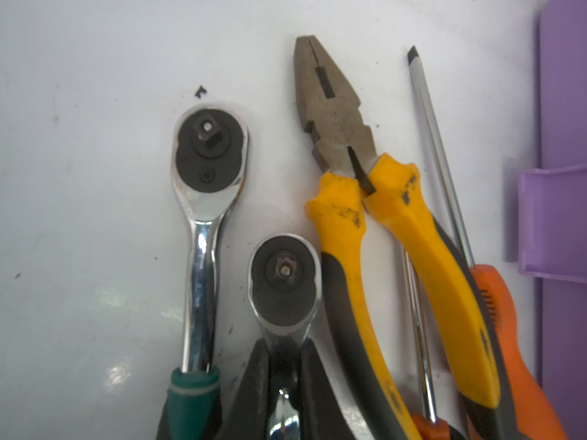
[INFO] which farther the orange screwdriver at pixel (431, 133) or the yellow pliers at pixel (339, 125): The orange screwdriver.
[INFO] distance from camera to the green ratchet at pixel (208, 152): 82 millimetres.
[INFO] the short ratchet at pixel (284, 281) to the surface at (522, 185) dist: 128 millimetres.
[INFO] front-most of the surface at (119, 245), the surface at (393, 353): The surface at (119, 245).
